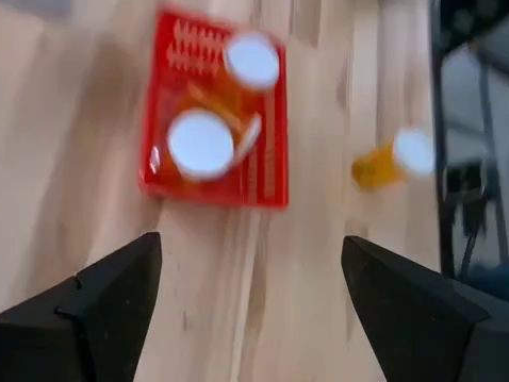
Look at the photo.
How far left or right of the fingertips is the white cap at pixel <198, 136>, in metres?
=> 0.029 m to the left
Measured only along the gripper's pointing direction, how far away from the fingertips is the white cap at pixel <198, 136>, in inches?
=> 5.5 in
